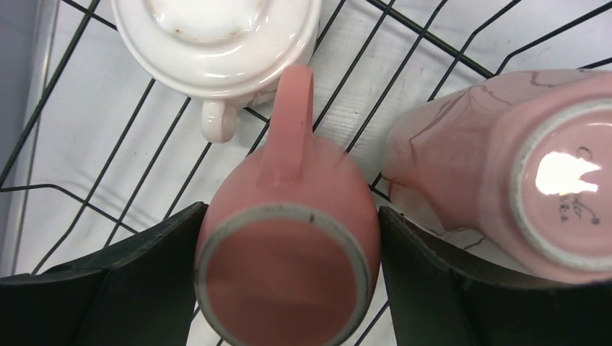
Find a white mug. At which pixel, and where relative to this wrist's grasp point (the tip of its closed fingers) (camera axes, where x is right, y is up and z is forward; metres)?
(216,36), offset (-0.036, 0.083, -0.004)

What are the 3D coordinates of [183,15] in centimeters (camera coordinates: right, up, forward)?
(-5.6, 7.5, 14.4)

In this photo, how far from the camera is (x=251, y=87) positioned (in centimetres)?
15.5

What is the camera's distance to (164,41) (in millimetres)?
148

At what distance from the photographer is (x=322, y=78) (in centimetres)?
21.4

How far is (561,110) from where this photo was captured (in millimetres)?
85

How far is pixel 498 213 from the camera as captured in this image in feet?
0.29

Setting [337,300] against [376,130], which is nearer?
[337,300]

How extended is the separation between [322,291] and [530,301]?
0.06 m

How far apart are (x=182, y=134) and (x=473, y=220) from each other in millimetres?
195

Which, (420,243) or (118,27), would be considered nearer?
(420,243)

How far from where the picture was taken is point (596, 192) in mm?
85

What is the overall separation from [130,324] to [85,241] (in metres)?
0.20

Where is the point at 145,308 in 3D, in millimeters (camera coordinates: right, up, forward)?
(-45, -38, 88)

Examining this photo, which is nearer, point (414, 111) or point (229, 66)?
point (229, 66)

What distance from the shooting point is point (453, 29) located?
8.20 inches

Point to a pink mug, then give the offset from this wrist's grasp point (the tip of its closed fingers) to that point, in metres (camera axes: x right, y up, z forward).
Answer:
(289, 267), offset (0.000, -0.011, -0.053)

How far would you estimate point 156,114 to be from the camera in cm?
22.5

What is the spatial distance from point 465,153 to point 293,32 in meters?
0.10
